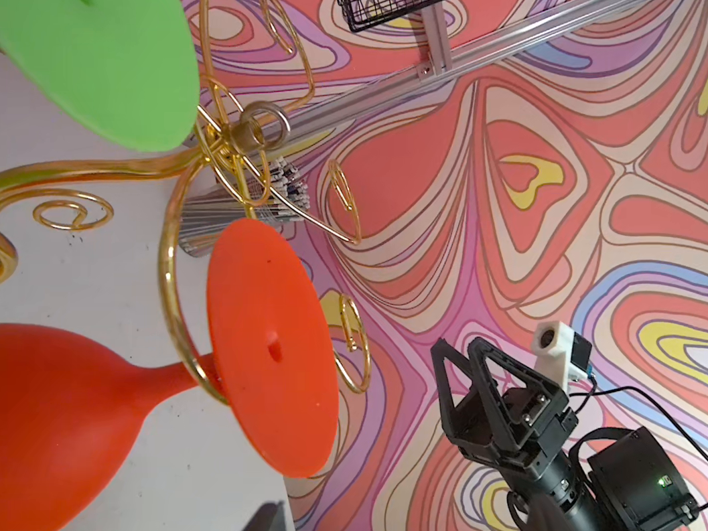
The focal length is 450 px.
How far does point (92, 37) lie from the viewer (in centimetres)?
10.9

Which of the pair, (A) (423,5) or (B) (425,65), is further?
(B) (425,65)

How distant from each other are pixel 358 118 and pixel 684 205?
561 millimetres

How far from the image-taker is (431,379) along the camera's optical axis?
75.1cm

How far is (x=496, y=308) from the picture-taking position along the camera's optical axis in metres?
0.73

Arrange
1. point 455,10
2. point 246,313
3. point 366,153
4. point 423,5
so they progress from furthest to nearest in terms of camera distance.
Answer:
point 366,153
point 455,10
point 423,5
point 246,313

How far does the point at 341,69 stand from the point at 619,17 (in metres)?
0.47

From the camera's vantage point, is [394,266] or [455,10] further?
[394,266]

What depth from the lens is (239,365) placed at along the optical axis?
0.389 feet

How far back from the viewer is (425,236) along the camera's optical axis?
0.78 metres

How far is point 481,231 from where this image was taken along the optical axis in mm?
747

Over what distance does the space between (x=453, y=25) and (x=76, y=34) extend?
0.71 meters

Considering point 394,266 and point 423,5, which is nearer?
point 423,5

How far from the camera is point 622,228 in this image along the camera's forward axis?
0.68 m

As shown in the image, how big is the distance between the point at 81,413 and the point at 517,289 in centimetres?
67.5

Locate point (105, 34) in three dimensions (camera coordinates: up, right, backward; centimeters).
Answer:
(5.1, -5.8, -11.4)

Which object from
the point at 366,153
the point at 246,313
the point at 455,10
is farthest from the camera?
the point at 366,153

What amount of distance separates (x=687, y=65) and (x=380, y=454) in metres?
0.78

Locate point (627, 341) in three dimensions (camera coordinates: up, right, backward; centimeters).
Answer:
(-11.0, 42.8, -65.7)

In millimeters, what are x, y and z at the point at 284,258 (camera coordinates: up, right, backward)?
(2, -24, -163)

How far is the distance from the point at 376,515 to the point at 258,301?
73.6 centimetres

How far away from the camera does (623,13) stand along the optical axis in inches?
28.00

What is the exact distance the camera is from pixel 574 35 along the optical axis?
2.405 feet
